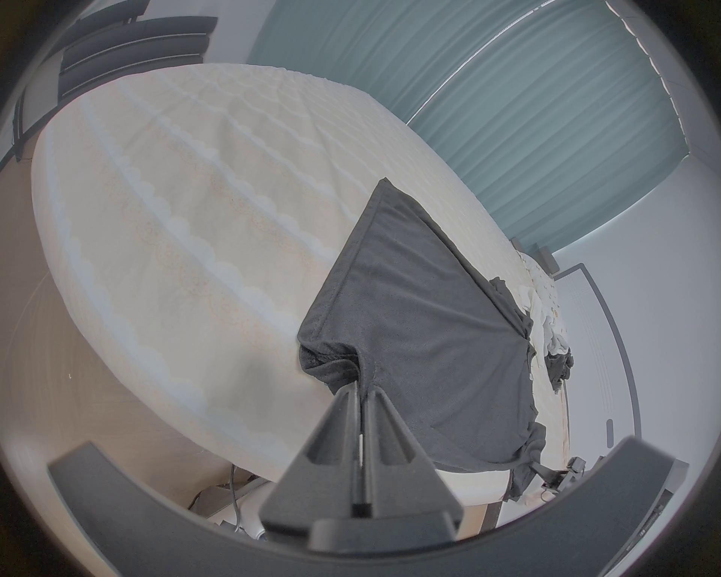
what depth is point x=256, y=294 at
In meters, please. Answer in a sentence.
The distance between the lens and point x=256, y=294 is 0.13 m.

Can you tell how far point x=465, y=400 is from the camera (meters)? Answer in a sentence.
Along the camera's viewing axis, point x=465, y=400 is 0.20 m out.

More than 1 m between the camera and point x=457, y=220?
no

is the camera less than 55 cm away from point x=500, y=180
no

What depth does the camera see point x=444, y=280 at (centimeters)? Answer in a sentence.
The camera sees point x=444, y=280 at a depth of 29 cm.

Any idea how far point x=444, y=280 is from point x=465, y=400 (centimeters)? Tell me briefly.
Straight-line distance, point x=444, y=280 to point x=465, y=400: 17 cm.

